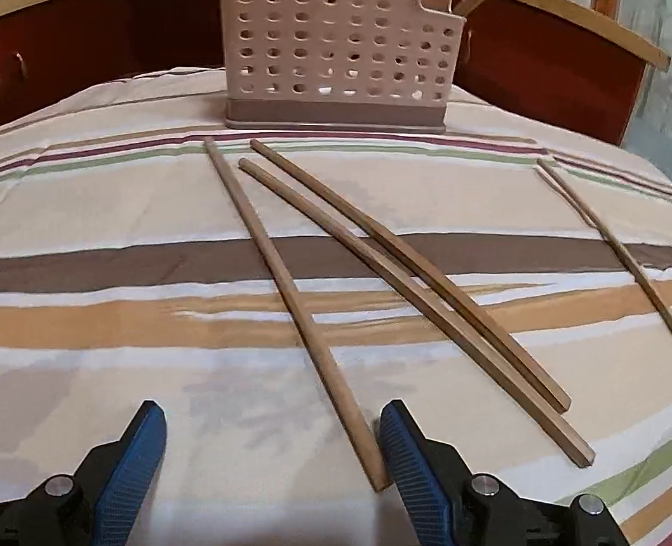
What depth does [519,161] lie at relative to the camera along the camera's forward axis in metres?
0.30

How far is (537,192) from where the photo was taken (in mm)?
265

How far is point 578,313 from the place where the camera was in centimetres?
17.8

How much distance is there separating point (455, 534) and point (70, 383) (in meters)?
0.14

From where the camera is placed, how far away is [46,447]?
0.10 m

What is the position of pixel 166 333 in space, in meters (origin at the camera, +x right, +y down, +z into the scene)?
(-0.066, 0.023, 0.141)

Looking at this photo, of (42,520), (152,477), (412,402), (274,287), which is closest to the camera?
(42,520)

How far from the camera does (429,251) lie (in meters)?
0.20

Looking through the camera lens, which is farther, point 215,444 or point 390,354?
point 390,354

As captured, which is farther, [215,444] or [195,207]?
[195,207]

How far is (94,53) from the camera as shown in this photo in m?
0.66

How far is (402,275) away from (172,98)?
34.1 cm

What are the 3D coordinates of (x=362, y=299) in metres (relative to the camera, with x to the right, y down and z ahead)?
(0.012, 0.011, 0.166)

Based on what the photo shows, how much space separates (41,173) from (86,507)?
270mm

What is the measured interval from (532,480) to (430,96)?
28.1 cm

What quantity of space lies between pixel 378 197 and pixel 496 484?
0.582 feet

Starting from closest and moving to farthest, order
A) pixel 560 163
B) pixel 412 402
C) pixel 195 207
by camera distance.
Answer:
pixel 412 402, pixel 195 207, pixel 560 163

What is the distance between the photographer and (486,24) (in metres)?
0.55

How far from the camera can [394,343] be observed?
152 millimetres

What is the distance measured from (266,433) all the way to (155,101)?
0.34 meters

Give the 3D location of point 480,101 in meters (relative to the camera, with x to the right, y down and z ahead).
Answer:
(0.210, -0.241, 0.490)

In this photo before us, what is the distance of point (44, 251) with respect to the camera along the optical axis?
167 mm

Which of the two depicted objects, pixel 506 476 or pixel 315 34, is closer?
pixel 506 476
